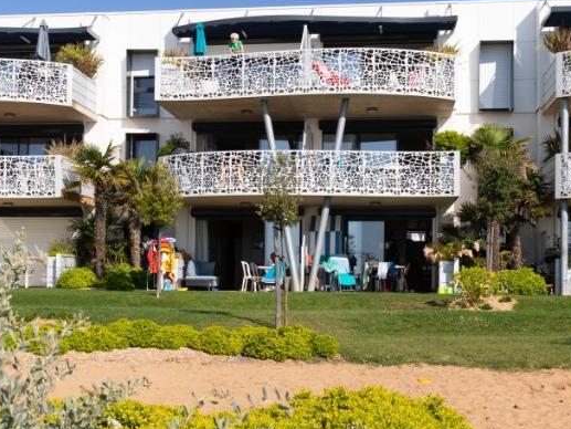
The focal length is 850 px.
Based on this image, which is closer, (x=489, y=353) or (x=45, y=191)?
(x=489, y=353)

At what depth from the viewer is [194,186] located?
2454 centimetres

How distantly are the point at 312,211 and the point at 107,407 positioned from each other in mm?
23205

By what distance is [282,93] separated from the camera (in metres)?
24.6

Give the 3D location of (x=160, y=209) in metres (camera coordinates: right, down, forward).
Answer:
(-3.25, -0.12, 22.06)

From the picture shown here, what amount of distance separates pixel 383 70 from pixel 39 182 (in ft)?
34.8

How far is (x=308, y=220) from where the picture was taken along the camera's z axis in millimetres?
25761

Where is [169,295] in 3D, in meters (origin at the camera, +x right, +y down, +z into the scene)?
(-2.80, 1.96, 20.33)

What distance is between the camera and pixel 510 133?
25.4 meters

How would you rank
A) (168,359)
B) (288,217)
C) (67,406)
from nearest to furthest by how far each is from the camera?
(67,406)
(168,359)
(288,217)

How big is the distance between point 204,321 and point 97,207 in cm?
947

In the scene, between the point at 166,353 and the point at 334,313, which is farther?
the point at 334,313

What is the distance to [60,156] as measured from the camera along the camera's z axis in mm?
25468

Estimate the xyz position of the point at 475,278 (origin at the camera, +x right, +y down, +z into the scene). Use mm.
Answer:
(3978, 1349, 18091)

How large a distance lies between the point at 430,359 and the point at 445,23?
16.4 metres

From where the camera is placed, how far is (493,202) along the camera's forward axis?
2243cm

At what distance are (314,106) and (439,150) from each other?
3940 mm

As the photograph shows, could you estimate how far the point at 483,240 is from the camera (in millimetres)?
23753

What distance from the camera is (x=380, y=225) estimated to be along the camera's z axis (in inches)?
1057

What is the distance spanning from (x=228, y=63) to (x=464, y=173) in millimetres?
7625

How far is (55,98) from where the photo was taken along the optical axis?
2558cm

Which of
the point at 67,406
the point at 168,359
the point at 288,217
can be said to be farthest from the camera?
the point at 288,217

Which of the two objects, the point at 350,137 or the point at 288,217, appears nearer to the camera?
the point at 288,217
